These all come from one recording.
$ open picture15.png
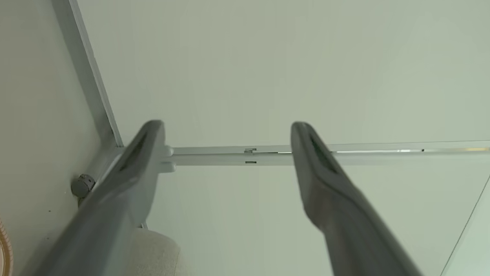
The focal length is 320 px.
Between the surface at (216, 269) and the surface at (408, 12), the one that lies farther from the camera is the surface at (216, 269).
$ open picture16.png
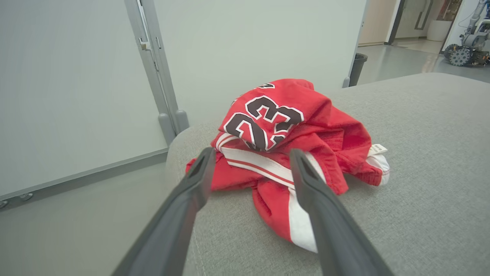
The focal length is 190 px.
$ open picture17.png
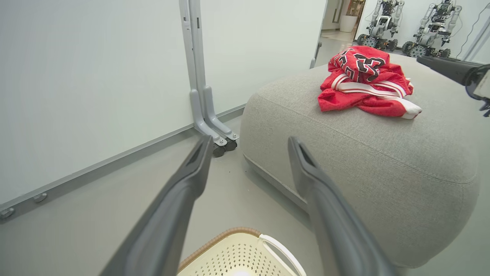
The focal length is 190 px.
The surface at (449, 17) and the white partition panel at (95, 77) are 442.9 cm apart.
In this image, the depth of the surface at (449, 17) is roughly 265.1 cm.
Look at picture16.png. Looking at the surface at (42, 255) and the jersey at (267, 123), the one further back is the surface at (42, 255).
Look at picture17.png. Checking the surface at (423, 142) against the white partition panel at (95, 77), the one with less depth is the surface at (423, 142).
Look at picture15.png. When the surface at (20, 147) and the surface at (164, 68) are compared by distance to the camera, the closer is the surface at (20, 147).
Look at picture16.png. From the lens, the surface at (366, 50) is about 308.5 cm away.
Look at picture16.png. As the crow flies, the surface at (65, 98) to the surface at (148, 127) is 26.4 cm.
